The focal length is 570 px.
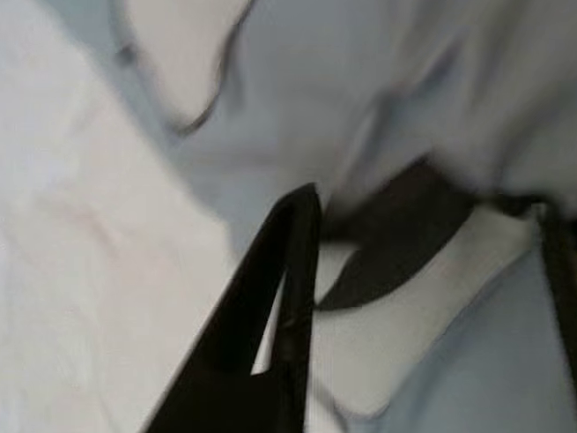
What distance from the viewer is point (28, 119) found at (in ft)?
2.127

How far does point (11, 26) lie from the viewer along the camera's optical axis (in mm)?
635

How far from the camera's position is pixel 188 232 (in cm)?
49.5

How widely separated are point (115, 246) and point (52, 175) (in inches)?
4.76

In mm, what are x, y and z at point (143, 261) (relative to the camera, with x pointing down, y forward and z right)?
(42, 551, -130)

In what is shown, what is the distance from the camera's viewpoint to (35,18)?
0.601 m

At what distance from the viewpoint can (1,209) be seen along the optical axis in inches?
29.01

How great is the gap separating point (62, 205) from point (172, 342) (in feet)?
0.658

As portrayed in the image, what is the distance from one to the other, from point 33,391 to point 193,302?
0.381 meters

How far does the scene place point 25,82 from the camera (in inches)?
25.15

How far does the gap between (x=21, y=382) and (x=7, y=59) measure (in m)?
0.404

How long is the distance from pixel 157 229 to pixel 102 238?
9.3 centimetres

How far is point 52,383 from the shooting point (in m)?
0.729

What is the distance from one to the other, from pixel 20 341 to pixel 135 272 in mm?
295

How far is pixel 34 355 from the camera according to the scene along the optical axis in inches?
29.45

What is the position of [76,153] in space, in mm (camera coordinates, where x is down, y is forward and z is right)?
(-61, 596, -202)

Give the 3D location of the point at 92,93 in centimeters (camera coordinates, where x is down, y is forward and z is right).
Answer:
(-11.2, 55.4, -17.3)

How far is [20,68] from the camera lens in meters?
0.639
